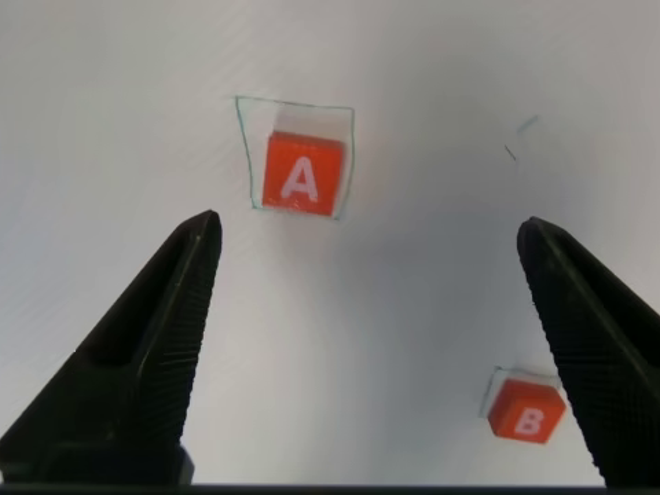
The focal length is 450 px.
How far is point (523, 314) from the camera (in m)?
0.226
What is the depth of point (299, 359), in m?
0.237
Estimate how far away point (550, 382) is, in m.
0.245
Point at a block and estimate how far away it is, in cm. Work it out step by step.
Location: (527, 410)
Edges: (494, 405), (560, 418)
Size in the image = sqrt((560 - 494)^2 + (418 - 405)^2) = 67 px
Physical size ≈ 3.4 cm
Depth = focal length * physical size / size in the image = 450 * 3.4 / 67 = 22.8 cm
